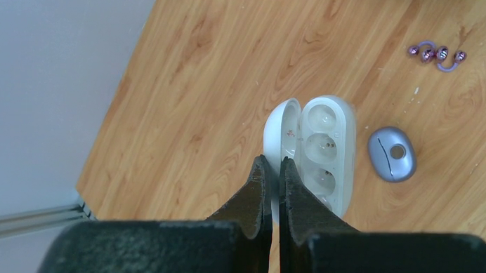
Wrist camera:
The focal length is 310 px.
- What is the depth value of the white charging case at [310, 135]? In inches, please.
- 6.0 in
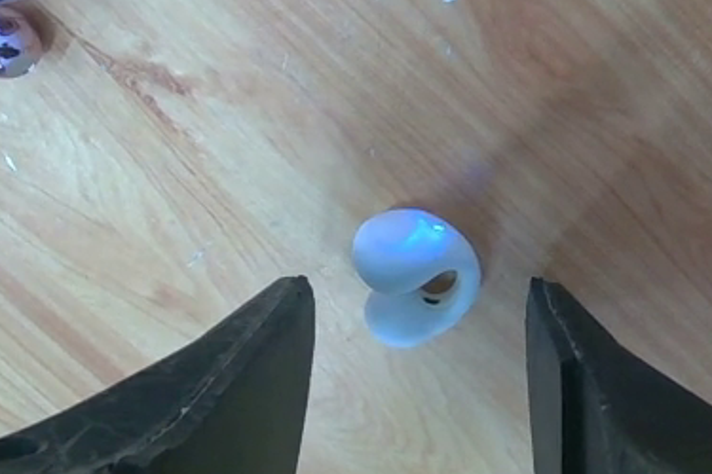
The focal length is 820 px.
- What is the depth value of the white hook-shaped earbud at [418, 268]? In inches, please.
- 5.8 in
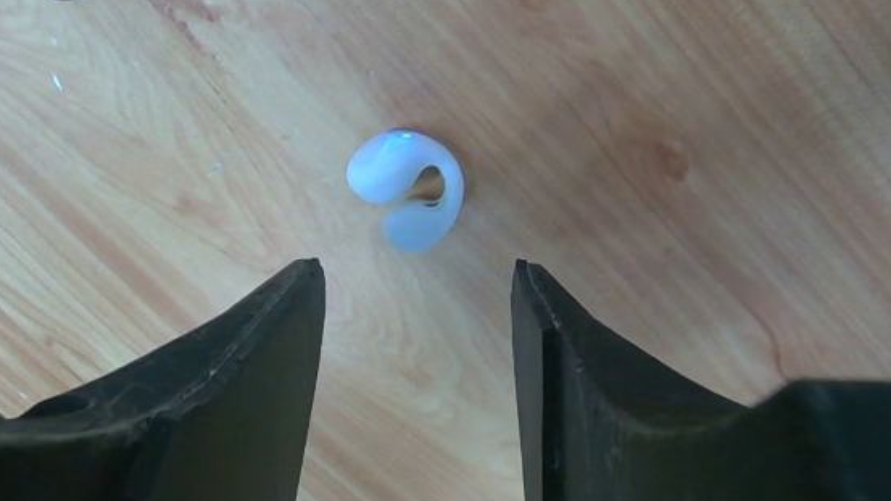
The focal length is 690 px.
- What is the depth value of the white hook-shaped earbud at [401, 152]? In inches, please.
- 5.8 in
